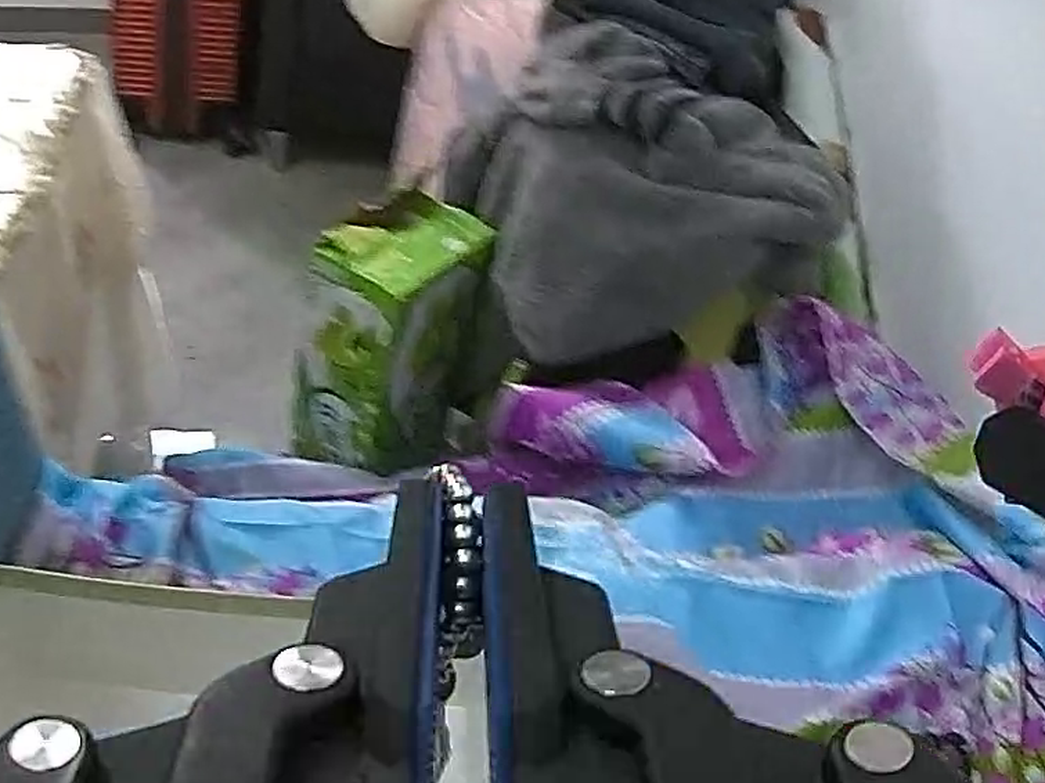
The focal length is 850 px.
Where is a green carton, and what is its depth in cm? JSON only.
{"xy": [399, 318], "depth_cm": 81.5}
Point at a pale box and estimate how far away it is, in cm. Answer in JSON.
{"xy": [94, 637], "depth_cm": 35.0}
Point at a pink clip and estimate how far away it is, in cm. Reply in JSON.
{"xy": [1036, 376], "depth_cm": 14.8}
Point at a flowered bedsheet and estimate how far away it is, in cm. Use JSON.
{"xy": [814, 595], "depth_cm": 50.1}
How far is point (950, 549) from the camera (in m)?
0.572
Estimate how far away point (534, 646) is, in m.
0.083
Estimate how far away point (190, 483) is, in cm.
89.2
